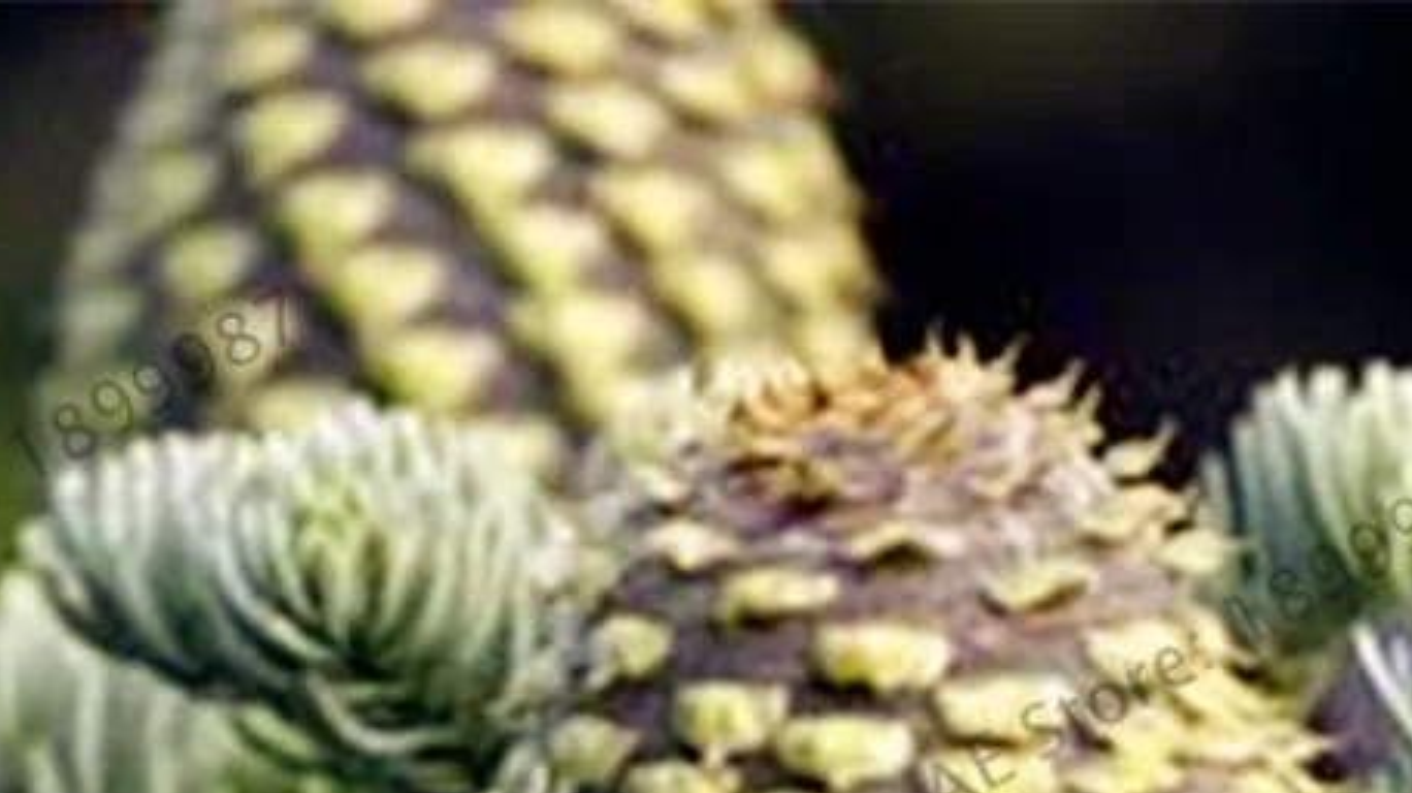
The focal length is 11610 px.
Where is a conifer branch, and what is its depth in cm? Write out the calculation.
Pixel: (326, 587)
Endpoints: (41, 525), (555, 636)
Size in the image = sqrt((555 - 41)^2 + (636 - 525)^2) = 526 px
Real size ≈ 4.4 cm
Depth = focal length * real size / size in the image = 11610 * 4.4 / 526 = 97.1 cm
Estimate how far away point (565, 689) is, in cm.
94.2
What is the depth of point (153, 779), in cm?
100.9
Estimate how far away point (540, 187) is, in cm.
107.6
